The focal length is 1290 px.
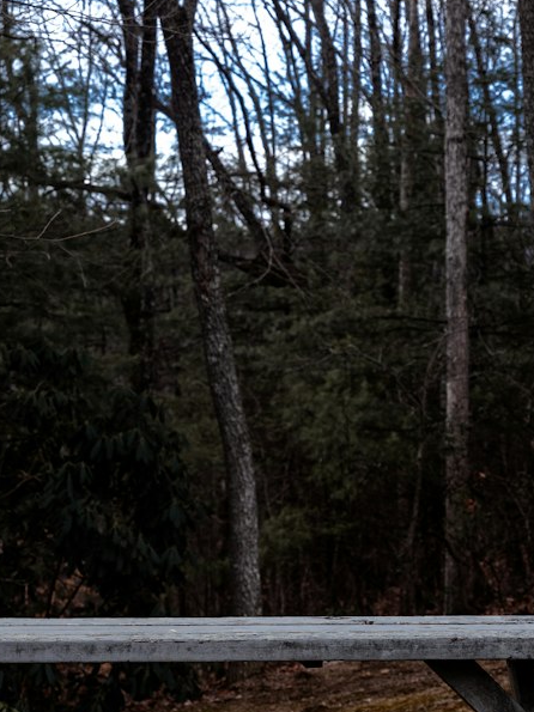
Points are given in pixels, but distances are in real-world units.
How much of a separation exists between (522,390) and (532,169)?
11.2 feet

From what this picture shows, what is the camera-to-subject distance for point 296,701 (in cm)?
953

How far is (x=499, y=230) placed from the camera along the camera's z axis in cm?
1343

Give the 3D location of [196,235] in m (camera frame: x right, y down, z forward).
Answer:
(-0.60, -1.03, 10.97)

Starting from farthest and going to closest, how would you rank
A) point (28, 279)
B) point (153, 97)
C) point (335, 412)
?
1. point (153, 97)
2. point (335, 412)
3. point (28, 279)

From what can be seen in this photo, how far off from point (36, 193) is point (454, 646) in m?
7.41

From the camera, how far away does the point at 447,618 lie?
428 centimetres

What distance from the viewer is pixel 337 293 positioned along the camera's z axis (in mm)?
12944

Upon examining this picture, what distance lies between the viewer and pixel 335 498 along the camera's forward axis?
531 inches

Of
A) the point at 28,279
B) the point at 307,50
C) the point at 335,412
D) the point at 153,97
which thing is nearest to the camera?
the point at 28,279

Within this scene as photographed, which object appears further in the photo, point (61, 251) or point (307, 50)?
point (307, 50)

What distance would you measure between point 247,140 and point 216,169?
31.8ft

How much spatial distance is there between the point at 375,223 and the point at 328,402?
2.28 meters

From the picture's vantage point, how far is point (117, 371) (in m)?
11.9

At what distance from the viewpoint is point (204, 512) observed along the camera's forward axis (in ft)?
37.2

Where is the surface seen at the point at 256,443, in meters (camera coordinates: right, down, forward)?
(-0.13, 1.01, 15.06)

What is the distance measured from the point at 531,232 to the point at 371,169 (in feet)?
8.64

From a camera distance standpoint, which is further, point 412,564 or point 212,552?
point 212,552

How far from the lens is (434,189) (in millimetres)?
13694

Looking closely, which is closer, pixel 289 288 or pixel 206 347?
pixel 206 347

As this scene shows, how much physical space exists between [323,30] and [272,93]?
5.21 ft

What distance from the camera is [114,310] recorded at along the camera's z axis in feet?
38.0

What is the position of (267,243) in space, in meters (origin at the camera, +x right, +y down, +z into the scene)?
(0.00, -1.05, 12.01)
